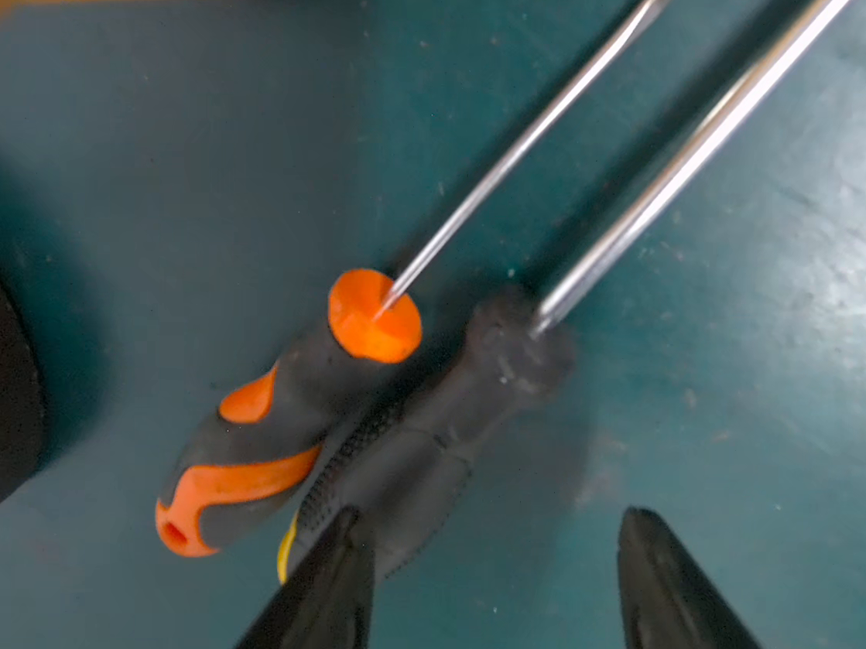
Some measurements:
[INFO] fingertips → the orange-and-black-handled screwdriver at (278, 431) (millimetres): 49
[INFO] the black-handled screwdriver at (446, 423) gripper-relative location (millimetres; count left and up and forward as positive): +10, +16, +12
